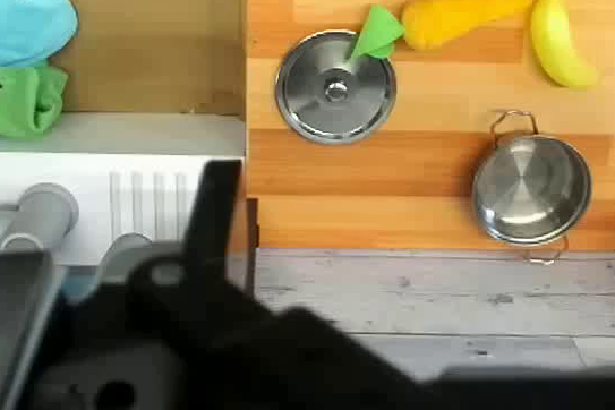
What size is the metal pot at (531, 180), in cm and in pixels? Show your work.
Real size ≈ 9.5 cm
Edges: (480, 165), (589, 201)
Size in pixels = √((589 - 480)² + (201 - 165)²) = 115 px
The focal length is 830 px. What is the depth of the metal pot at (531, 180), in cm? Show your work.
Distance = focal length · real size / size in pixels = 830 · 9.5 / 115 = 68.6 cm
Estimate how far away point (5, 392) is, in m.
0.092
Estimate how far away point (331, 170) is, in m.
0.694
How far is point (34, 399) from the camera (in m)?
0.095
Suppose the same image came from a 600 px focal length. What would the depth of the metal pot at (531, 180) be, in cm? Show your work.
Distance = focal length · real size / size in pixels = 600 · 9.5 / 115 = 49.6 cm
